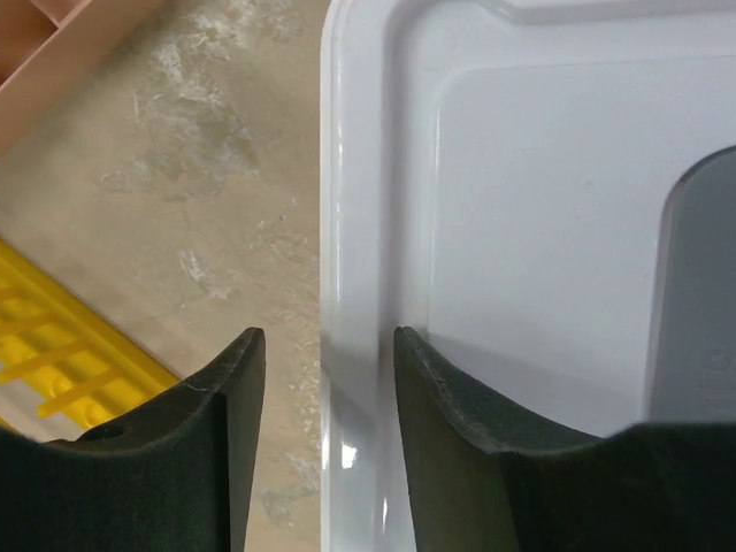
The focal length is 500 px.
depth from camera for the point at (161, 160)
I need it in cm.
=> 31.7
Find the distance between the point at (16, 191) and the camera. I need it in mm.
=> 343
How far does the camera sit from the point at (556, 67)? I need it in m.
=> 0.127
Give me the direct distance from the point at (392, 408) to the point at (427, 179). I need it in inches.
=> 2.6
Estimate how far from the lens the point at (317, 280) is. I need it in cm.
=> 31.0
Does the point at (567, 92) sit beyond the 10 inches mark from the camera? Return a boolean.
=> False
